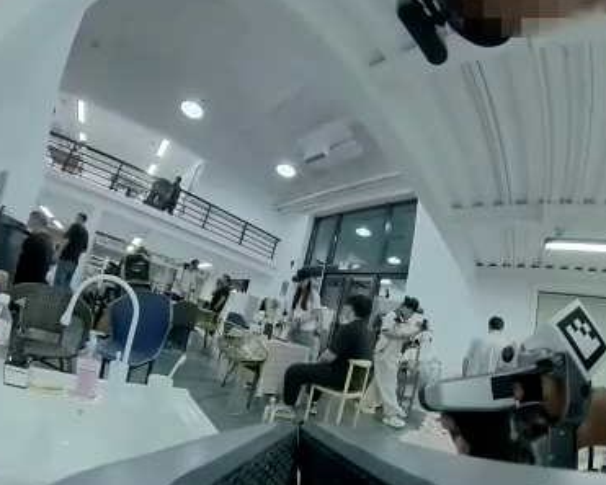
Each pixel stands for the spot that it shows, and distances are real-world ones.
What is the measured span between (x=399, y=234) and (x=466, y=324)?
102.53 inches

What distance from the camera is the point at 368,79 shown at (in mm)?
1530

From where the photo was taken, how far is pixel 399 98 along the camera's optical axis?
1.73m

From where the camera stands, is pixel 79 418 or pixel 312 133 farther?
pixel 312 133

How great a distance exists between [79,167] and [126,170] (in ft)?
4.00

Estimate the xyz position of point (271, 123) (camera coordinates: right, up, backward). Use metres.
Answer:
(-0.717, 2.895, -5.870)

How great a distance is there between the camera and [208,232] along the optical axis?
6519 mm

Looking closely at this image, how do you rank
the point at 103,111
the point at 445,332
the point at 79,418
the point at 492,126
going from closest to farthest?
the point at 79,418 → the point at 492,126 → the point at 445,332 → the point at 103,111

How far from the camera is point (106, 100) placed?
16.616 ft

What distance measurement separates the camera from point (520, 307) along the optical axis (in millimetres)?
3132

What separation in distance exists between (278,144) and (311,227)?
8.281ft

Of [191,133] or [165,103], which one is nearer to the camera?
[165,103]

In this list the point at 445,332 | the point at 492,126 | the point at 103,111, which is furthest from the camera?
the point at 103,111

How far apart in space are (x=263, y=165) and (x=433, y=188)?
5755mm

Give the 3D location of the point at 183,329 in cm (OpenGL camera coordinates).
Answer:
(-189.6, -131.5, -347.8)

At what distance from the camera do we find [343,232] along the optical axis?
6.80 metres

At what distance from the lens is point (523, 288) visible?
10.559 ft

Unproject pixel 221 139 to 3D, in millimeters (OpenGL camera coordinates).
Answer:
(-2150, 2839, -6482)

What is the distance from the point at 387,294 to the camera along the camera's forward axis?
17.089 feet

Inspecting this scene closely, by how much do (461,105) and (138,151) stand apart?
23.831 feet

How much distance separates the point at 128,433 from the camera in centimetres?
40.7

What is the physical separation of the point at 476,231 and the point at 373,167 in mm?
3541
